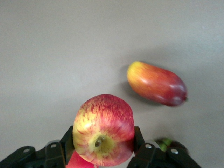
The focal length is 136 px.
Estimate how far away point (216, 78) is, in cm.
28.0
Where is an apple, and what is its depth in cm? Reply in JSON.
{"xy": [104, 127], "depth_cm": 12.2}
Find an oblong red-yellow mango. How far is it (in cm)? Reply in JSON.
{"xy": [156, 83], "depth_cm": 23.6}
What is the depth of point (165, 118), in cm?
29.8
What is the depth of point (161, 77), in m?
0.237
